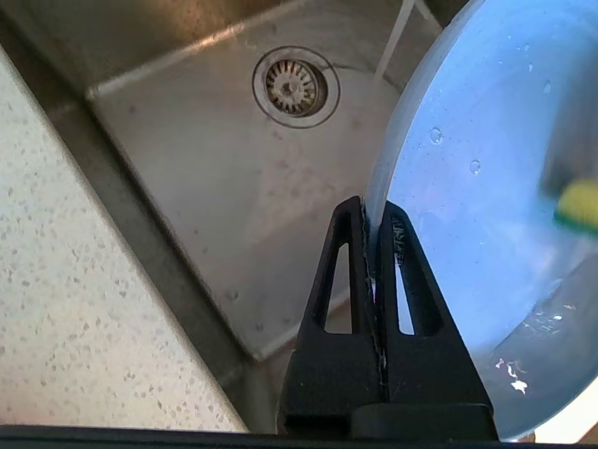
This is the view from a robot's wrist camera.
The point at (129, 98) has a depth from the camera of 48.7 cm.
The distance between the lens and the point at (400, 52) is 59.4 cm.
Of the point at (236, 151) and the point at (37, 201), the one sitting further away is the point at (236, 151).
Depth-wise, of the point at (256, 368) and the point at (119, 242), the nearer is the point at (119, 242).
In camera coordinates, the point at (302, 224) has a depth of 50.9 cm.
